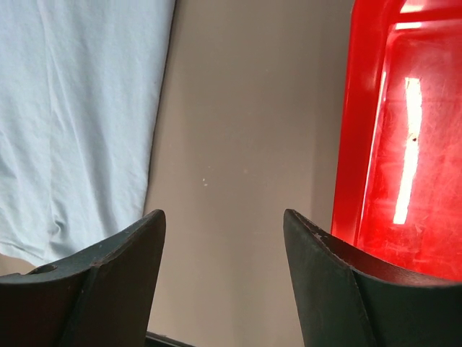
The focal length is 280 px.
How far forward until the jaws are level with the cloth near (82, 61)? A rough figure will do.
=> Around 15 cm
Horizontal alignment with the cloth requires moving which way, left or right?
=> Left
